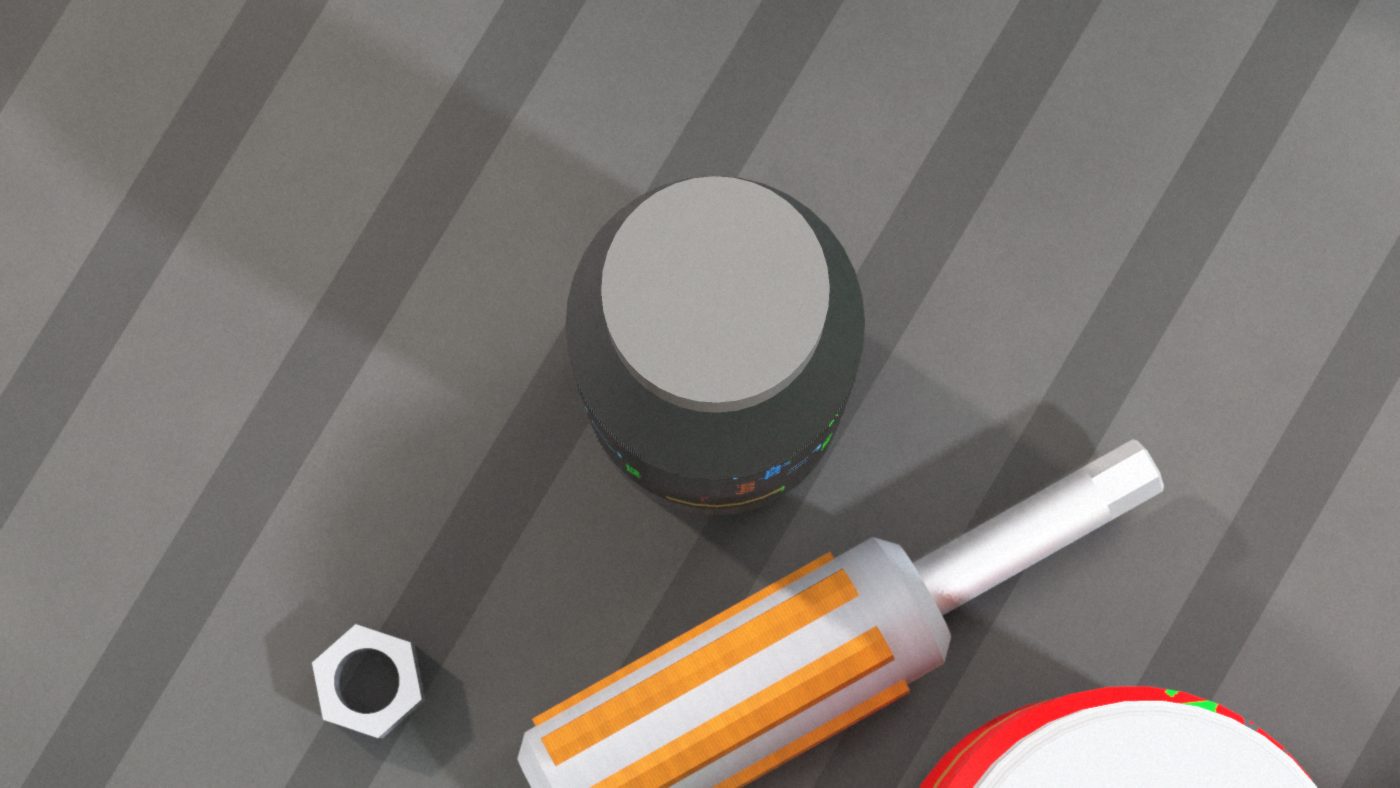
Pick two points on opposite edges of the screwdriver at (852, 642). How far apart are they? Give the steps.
Real size ≈ 2.6 cm
Opposite edges: (808, 564), (887, 704)
Size in pixels = √((887 − 808)² + (704 − 564)²) = 161 px
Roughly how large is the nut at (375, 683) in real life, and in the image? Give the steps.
Real size ≈ 1.9 cm
Opposite edges: (312, 662), (424, 700)
Size in pixels = √((424 − 312)² + (700 − 662)²) = 118 px
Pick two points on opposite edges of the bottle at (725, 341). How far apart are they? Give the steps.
Real size ≈ 4.2 cm
Opposite edges: (577, 384), (862, 303)
Size in pixels = √((862 − 577)² + (384 − 303)²) = 296 px
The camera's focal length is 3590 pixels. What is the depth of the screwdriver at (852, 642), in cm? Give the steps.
Distance from the camera = focal length × real size / size in pixels = 3590 × 2.6 / 161 = 58.0 cm
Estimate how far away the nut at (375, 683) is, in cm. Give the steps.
Distance from the camera = focal length × real size / size in pixels = 3590 × 1.9 / 118 = 57.8 cm
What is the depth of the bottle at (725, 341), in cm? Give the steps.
Distance from the camera = focal length × real size / size in pixels = 3590 × 4.2 / 296 = 50.9 cm
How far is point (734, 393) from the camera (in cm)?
47.0
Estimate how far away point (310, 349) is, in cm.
59.0
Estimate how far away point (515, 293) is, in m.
0.590
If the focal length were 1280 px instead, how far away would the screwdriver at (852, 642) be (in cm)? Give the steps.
Distance from the camera = focal length × real size / size in pixels = 1280 × 2.6 / 161 = 20.7 cm
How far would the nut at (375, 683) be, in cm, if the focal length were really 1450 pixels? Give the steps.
Distance from the camera = focal length × real size / size in pixels = 1450 × 1.9 / 118 = 23.3 cm
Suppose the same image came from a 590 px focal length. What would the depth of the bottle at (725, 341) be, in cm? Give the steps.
Distance from the camera = focal length × real size / size in pixels = 590 × 4.2 / 296 = 8.4 cm
